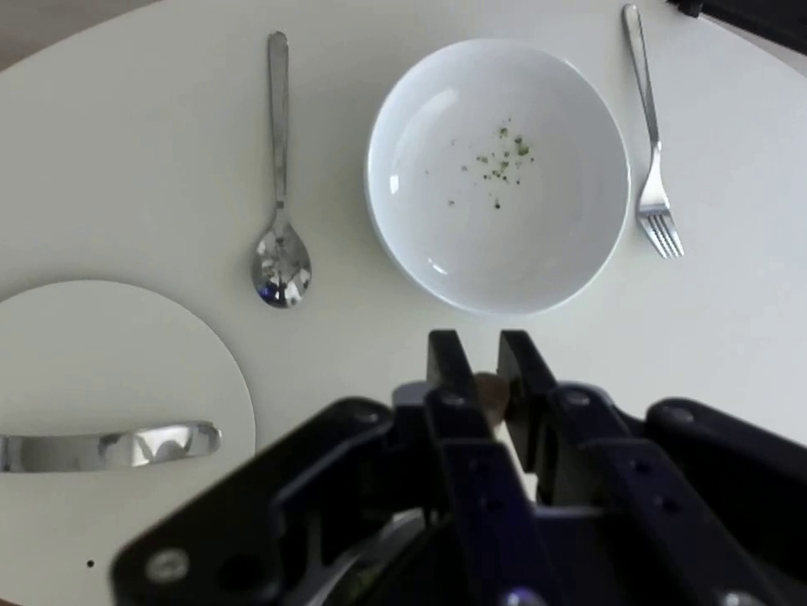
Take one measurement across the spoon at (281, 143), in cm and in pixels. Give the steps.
Physical span ≈ 18.8 cm
Edge pixels: (281, 32), (281, 308)
Span in the image = 308 - 32 = 276 px
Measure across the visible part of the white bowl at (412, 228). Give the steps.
Physical span ≈ 18.0 cm
Edge pixels: (400, 80), (595, 275)
Span in the image = sqrt((595 - 400)^2 + (275 - 80)^2) = 276 px
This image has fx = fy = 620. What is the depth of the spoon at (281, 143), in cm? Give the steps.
Depth = focal length * physical span / span in the image = 620 * 18.8 / 276 = 42.2 cm
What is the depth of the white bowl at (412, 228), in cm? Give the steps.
Depth = focal length * physical span / span in the image = 620 * 18.0 / 276 = 40.4 cm
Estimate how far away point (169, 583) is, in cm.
8.0
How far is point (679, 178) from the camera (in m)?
0.48
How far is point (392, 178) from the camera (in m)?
0.41
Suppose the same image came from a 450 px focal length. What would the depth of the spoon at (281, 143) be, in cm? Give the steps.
Depth = focal length * physical span / span in the image = 450 * 18.8 / 276 = 30.7 cm
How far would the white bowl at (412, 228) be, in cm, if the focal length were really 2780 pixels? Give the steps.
Depth = focal length * physical span / span in the image = 2780 * 18.0 / 276 = 181.3 cm
